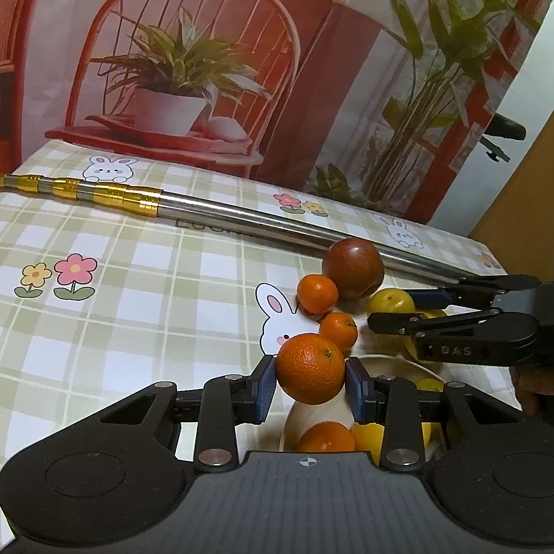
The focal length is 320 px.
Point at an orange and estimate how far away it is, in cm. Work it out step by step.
Location: (310, 364)
Endpoints: (310, 333), (310, 404)
Apparent span = 404 - 333 = 71 px
Actual span ≈ 3.3 cm
Depth = focal length × actual span / apparent span = 320 × 3.3 / 71 = 14.9 cm
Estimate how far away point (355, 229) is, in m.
0.457
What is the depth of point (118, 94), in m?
0.418
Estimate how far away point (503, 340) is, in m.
0.166
